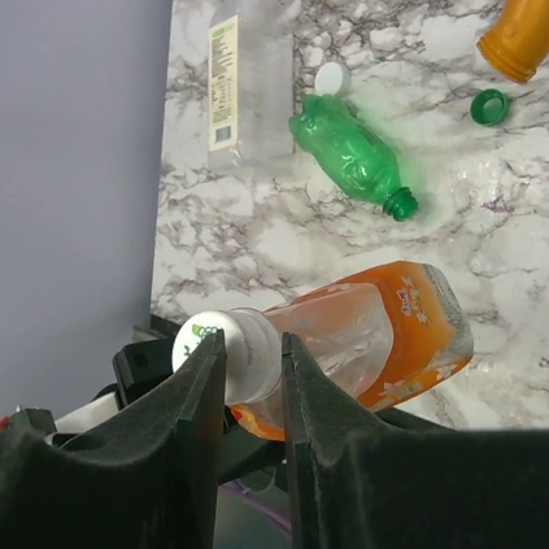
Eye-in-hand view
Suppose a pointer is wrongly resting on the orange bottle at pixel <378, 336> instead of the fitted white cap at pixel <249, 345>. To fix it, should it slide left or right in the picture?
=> Left.
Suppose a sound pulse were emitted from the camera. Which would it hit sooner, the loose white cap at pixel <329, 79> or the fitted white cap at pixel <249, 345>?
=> The fitted white cap.
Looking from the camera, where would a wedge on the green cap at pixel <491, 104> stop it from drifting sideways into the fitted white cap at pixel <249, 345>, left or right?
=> Left.
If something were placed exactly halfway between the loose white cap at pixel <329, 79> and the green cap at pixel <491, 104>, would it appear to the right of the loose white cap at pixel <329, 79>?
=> Yes.
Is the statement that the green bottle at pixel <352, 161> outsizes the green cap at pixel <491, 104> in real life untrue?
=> No.
